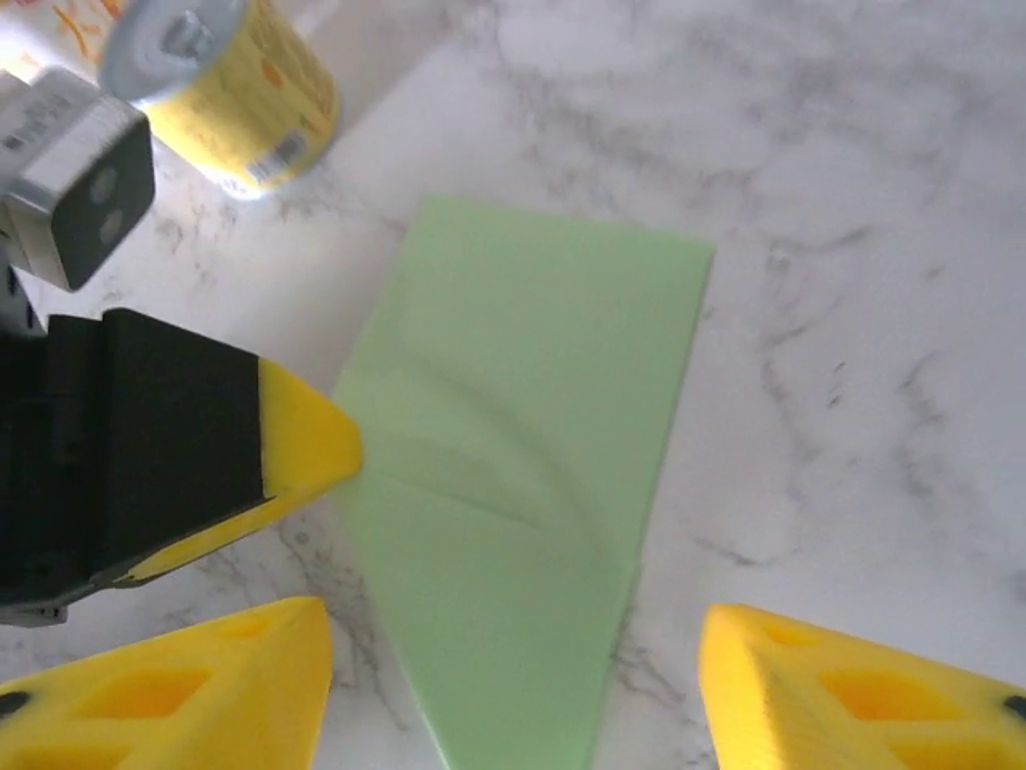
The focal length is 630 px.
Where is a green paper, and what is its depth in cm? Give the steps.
Location: (510, 384)
Endpoints: (428, 722), (550, 217)
Apparent span = √((550 - 428)² + (722 - 217)²) = 520 px
Real span ≈ 16.7 cm
Depth = focal length × real span / apparent span = 630 × 16.7 / 520 = 20.2 cm
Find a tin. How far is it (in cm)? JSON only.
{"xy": [233, 92], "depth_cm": 24.0}
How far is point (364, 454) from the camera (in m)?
0.22
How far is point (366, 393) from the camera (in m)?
0.23
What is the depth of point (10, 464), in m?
0.13
